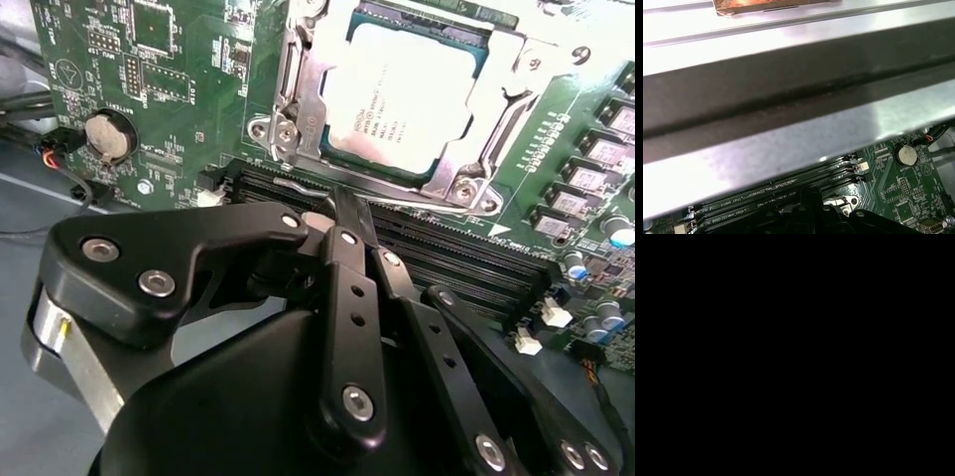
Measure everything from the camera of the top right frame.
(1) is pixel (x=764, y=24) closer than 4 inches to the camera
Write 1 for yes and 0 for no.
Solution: 0
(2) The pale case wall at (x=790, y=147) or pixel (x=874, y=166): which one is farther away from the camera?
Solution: pixel (x=874, y=166)
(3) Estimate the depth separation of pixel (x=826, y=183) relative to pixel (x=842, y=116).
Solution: about 5.7 inches
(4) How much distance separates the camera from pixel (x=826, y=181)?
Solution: about 6.9 inches
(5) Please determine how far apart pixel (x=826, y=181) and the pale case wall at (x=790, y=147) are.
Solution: about 6.2 inches
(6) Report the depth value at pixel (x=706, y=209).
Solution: about 6.1 inches
